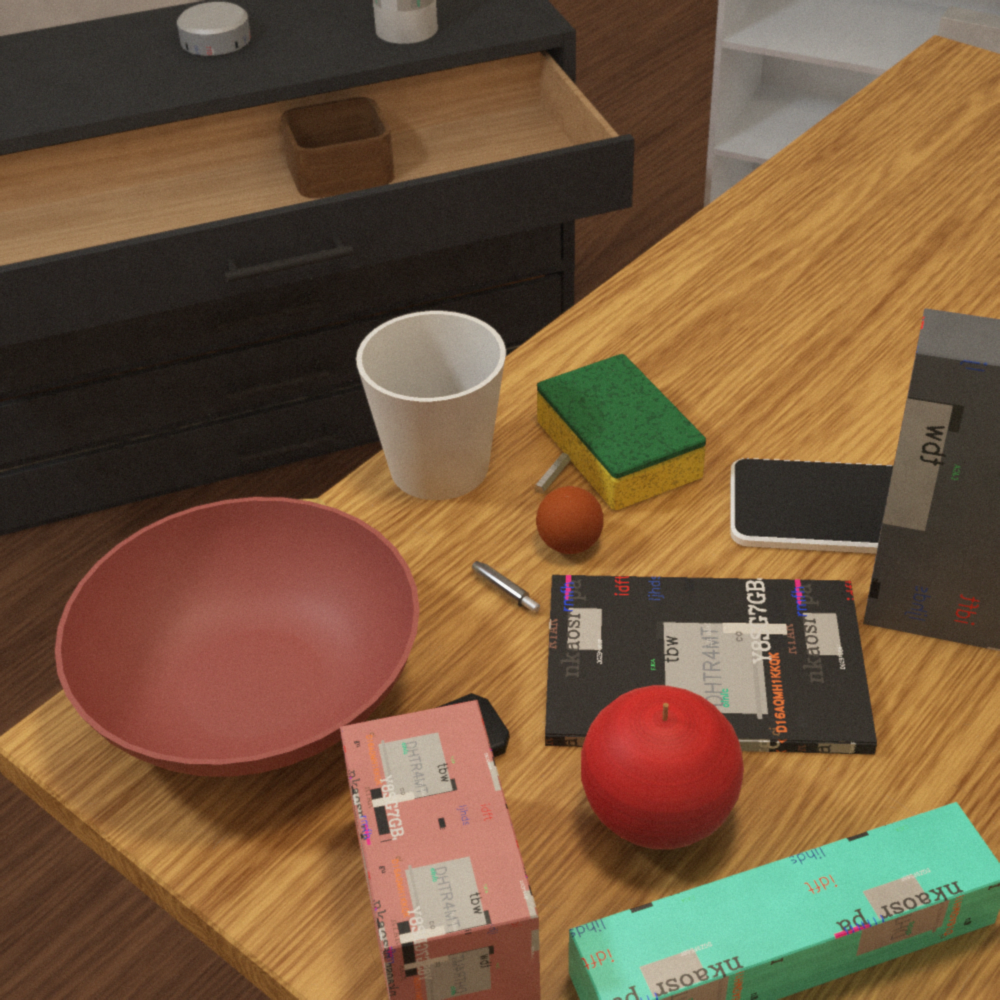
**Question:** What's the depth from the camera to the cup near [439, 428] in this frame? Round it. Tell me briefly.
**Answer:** About 88 cm from the camera.

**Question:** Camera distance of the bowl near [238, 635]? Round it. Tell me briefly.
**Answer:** About 84 cm from the camera.

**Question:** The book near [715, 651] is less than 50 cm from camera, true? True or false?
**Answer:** false

